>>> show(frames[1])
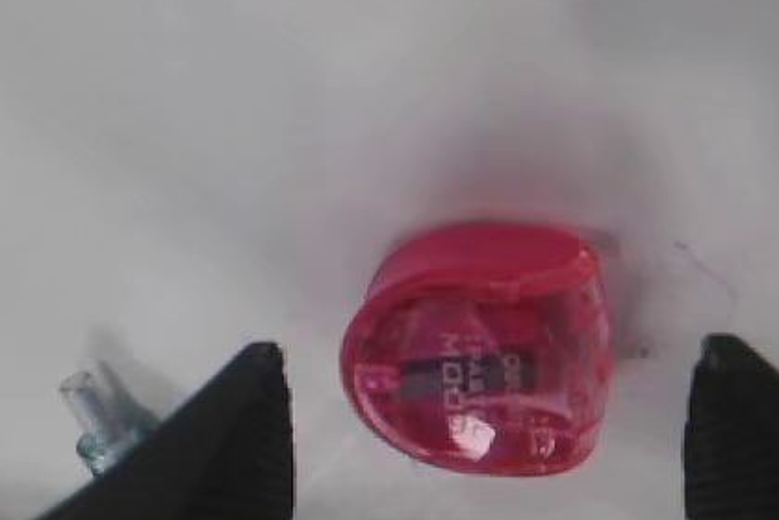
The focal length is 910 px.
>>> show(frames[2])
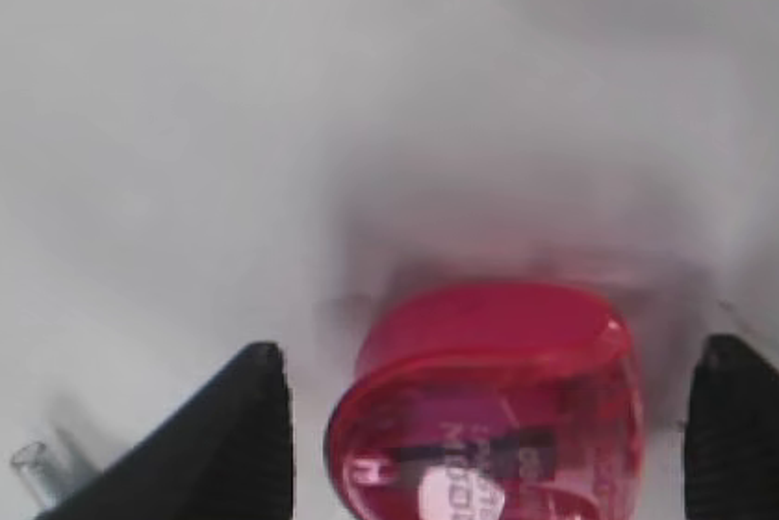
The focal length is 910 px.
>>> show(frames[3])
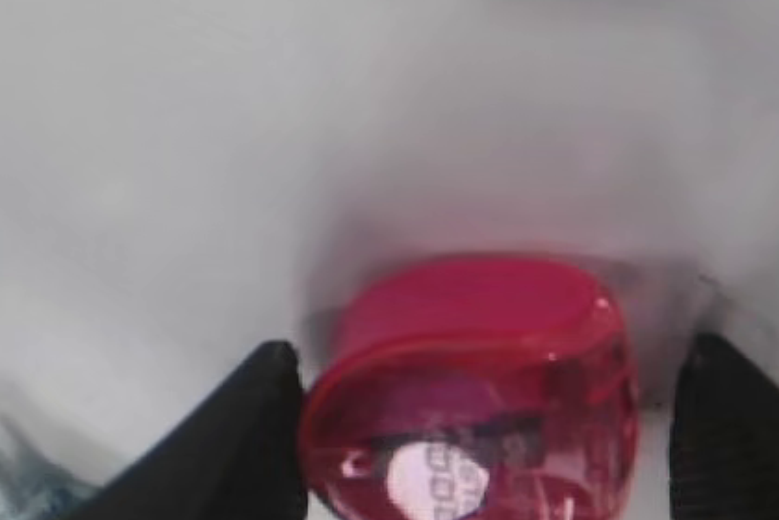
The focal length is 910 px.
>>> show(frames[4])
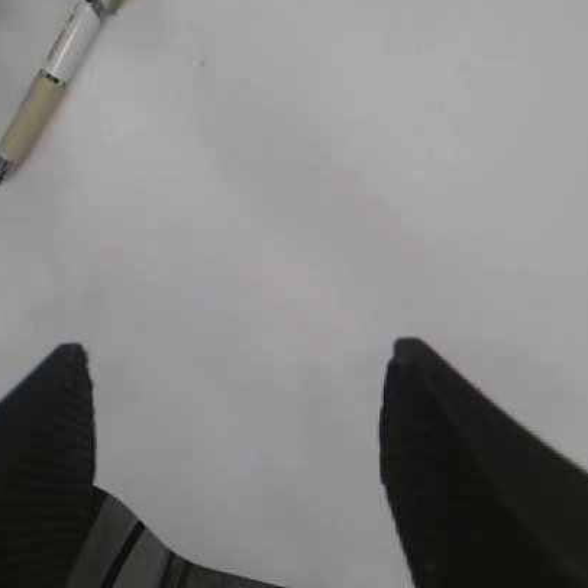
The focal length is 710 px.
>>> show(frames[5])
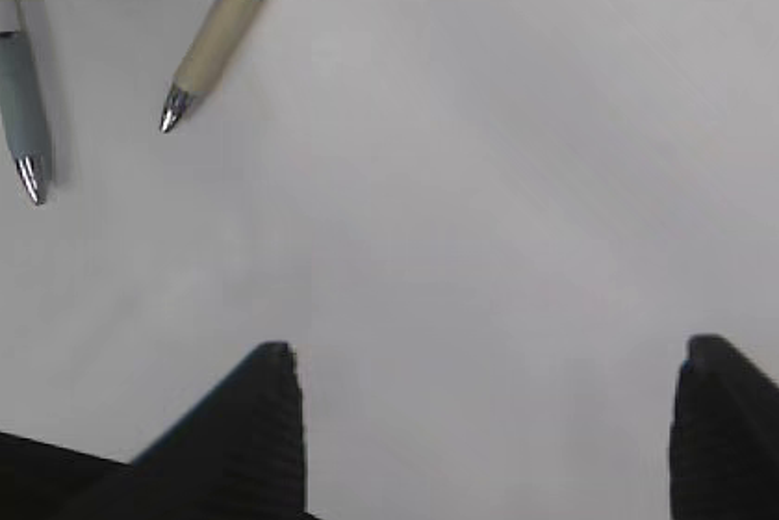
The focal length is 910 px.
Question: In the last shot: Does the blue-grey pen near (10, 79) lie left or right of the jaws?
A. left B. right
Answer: A

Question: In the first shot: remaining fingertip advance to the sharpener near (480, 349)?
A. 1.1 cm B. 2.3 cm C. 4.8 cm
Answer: A

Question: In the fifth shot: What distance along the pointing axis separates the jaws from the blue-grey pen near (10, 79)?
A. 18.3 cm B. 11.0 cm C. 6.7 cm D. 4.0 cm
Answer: A

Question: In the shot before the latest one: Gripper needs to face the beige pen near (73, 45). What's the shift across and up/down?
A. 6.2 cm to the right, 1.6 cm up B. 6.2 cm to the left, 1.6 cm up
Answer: B

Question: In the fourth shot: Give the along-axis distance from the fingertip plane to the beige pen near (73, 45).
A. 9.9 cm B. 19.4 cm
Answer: B

